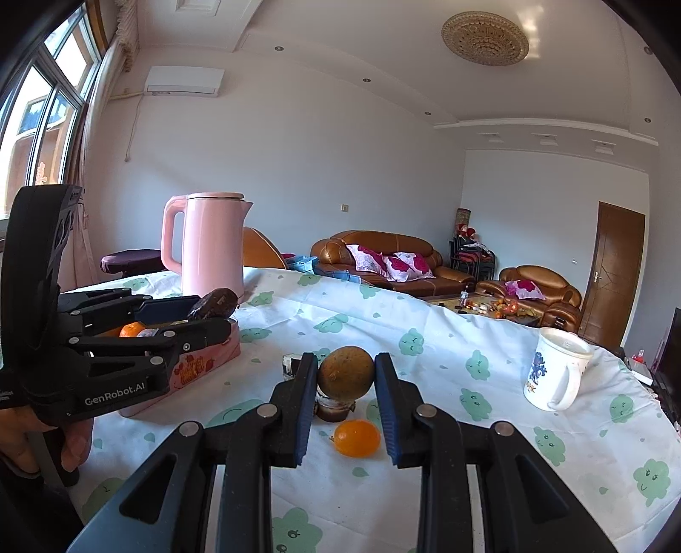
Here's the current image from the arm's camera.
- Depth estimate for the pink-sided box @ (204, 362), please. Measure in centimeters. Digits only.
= 27.5
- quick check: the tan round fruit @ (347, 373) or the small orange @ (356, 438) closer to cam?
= tan round fruit
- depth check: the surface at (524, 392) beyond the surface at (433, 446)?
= Yes.
